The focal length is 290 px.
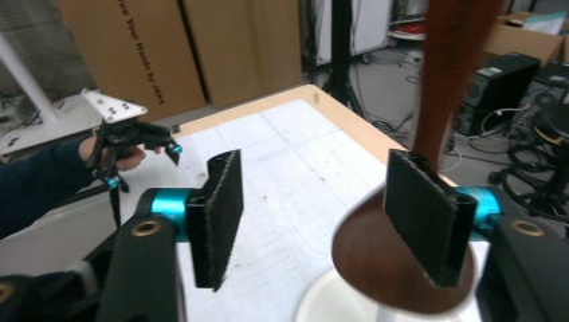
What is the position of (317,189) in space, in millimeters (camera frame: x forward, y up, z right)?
(559, -56, 64)

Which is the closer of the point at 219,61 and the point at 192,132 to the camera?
the point at 192,132

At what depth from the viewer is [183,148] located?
2.338 feet

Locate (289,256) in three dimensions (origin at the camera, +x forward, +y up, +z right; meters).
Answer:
(0.453, -0.150, 0.008)

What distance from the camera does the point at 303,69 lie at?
2.435m

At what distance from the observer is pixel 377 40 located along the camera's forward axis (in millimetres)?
2603

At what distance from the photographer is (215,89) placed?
2084 mm

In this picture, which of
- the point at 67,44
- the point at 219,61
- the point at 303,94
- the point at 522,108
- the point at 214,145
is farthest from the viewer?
the point at 67,44

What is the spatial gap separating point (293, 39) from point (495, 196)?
2280mm

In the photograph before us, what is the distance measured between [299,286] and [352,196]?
19.5 cm

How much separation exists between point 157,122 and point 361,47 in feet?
5.890

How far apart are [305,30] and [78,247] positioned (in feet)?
6.769

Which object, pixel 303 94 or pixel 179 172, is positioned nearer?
pixel 179 172

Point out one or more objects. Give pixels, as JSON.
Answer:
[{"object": "spoon bowl", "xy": [376, 262]}]

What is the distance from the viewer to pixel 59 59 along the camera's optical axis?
2235 millimetres

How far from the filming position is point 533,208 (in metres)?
1.148

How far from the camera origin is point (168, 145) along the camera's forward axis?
52.3 centimetres

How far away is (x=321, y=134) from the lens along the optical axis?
0.699m
